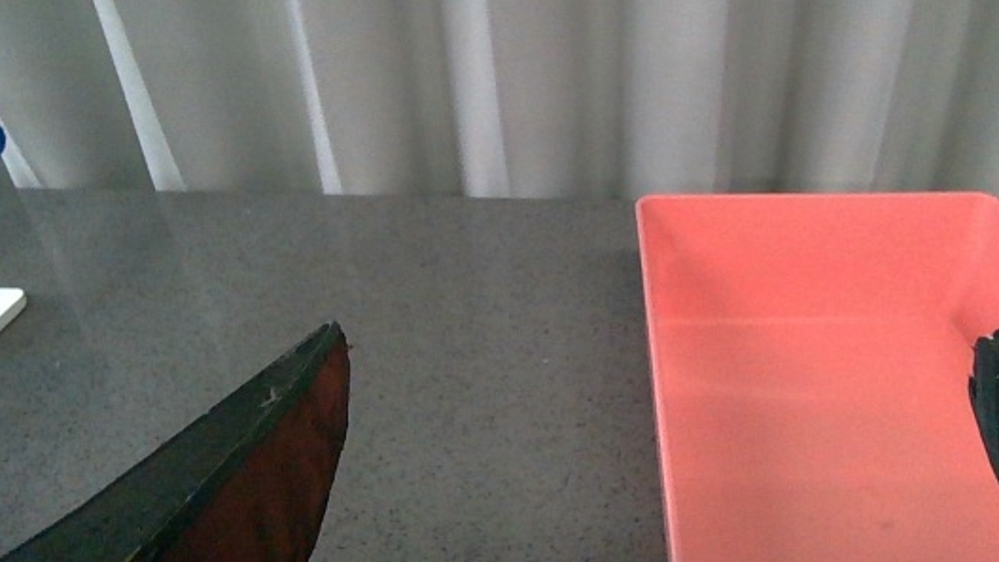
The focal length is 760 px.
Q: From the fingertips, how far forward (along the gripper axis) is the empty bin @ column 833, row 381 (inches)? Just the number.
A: 11.3
